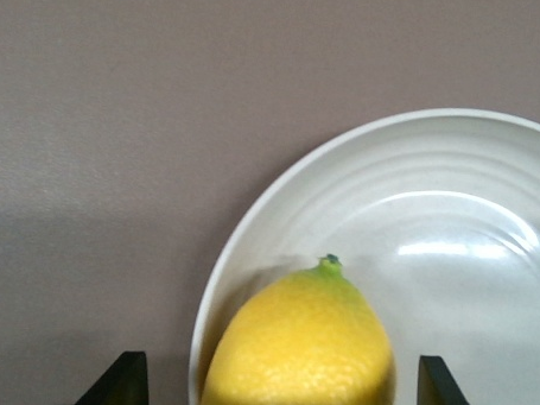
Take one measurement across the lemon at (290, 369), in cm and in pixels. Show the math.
Physical span ≈ 5.7 cm
Opposite edges: (208, 369), (395, 369)
Span in pixels = 395 - 208 = 187 px
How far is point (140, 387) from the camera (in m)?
0.145
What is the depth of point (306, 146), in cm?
19.0
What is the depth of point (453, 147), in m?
0.179
